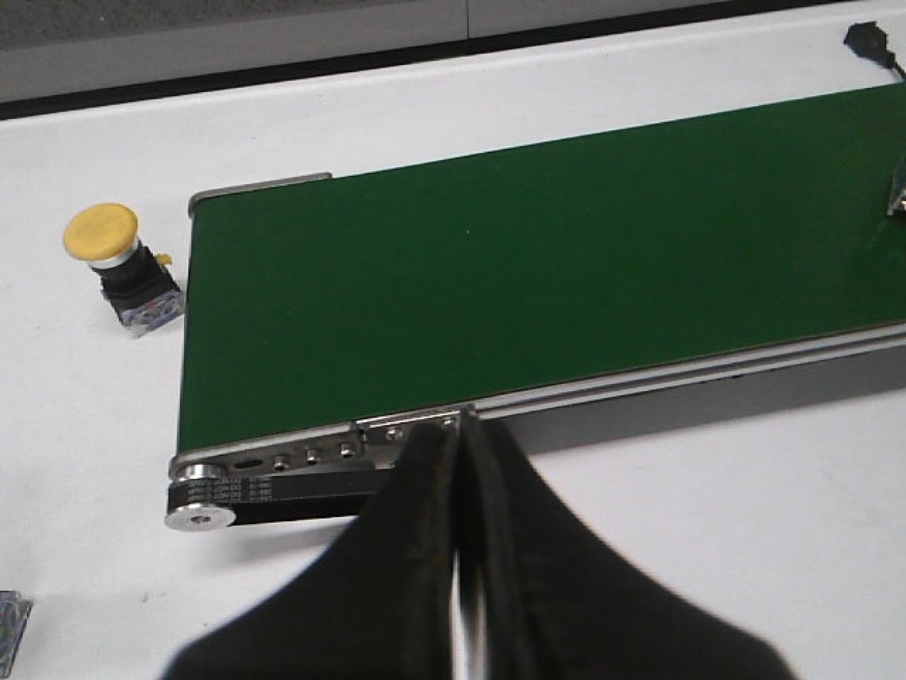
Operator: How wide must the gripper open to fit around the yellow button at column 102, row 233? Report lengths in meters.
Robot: 0.037
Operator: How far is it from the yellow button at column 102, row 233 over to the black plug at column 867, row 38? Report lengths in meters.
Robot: 0.539
